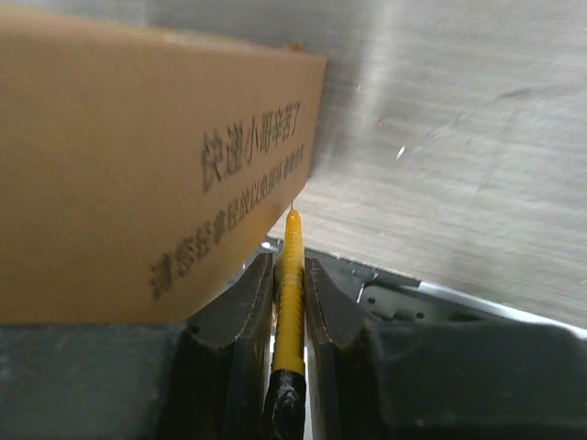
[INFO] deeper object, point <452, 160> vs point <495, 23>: point <452, 160>
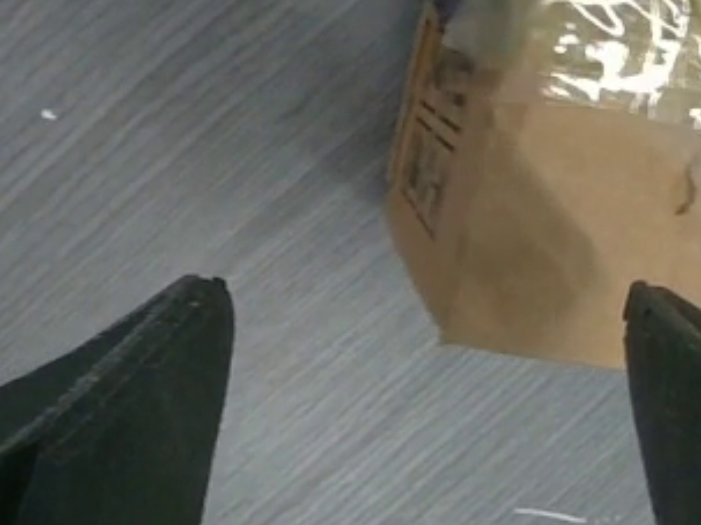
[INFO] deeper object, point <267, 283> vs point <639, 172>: point <267, 283>
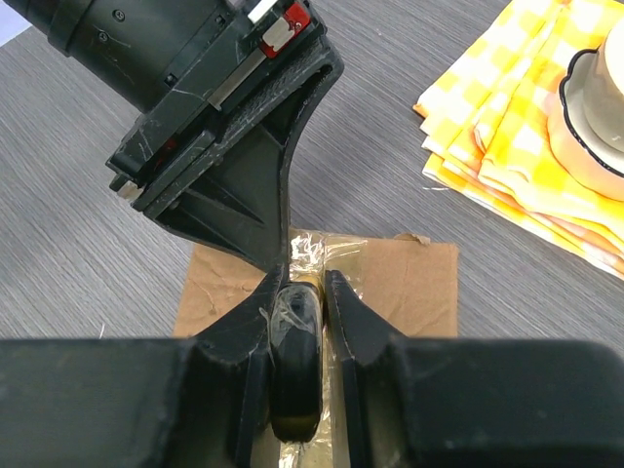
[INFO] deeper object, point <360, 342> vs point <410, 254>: point <410, 254>
